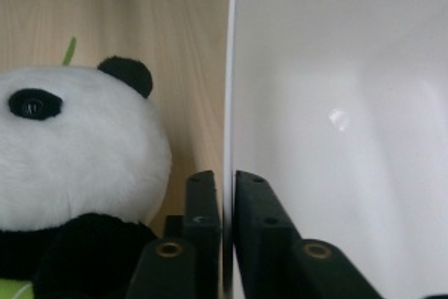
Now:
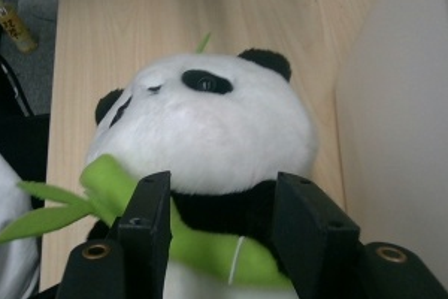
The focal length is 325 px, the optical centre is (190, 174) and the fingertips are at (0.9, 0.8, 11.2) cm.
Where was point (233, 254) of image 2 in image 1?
out of view
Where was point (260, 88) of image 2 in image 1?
[89, 111]
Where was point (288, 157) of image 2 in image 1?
[112, 188]
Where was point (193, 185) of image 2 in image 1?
[1, 222]
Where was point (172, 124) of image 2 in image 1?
out of view
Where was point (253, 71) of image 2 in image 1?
[95, 87]
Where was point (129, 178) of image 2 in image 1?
out of view
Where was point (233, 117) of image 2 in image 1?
[43, 148]
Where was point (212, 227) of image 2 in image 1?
[8, 272]
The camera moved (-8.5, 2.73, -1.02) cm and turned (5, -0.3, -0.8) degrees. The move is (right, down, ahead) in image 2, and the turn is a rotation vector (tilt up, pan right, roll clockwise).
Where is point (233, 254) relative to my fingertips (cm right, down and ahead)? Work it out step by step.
In image 1: out of view, so can't triangulate
Estimated depth ~ 12.6 cm
Right of the camera = (x - centre x) * depth / focal length = (233 - 190) * 12.6 / 325 = 1.7 cm
Down from the camera = (y - centre y) * depth / focal length = (254 - 174) * 12.6 / 325 = 3.1 cm
From the fingertips = (right, down, depth) - fingertips = (1.7, 3.1, 12.6) - (0.9, 0.8, 11.2) = (0.8, 2.3, 1.4) cm
Would closing now pinch that exact spot? no
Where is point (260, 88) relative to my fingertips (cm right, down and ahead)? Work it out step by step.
In image 1: (89, 111)
Lens distortion: small
Without the rotation = (89, 111) rotated by (-5, 0.3, 0.8) degrees = (93, 139)
Disparity in x = 93 - 260 = -167 px
Pixels from centre = 93 - 190 = -97 px
Depth = (focal length * move right - pixels from centre * move ahead) / disparity = (325 * (-8.5) - (-97) * (-1.02)) / (-167) = (-2762.5 - 98.94) / (-167) = -2861.44 / (-167) = 17.1 cm
Right of the camera = (x - centre x) * depth / focal length = (260 - 190) * 17.1 / 325 = 3.7 cm
Down from the camera = (y - centre y) * depth / focal length = (88 - 174) * 17.1 / 325 = -4.5 cm
From the fingertips = (right, down, depth) - fingertips = (3.7, -4.5, 17.1) - (0.9, 0.8, 11.2) = (2.8, -5.3, 5.9) cm
Would closing now pinch that exact spot? no
